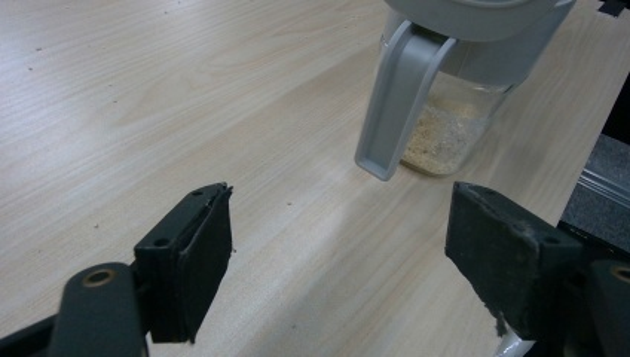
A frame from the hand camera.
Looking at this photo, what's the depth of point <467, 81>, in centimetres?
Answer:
approximately 14.4 centimetres
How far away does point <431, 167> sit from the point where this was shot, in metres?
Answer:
approximately 0.189 metres
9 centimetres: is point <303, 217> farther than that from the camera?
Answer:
yes
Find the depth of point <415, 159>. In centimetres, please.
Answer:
approximately 19.0 centimetres
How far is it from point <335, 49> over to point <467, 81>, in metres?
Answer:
approximately 0.159 metres
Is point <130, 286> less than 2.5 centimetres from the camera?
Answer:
no
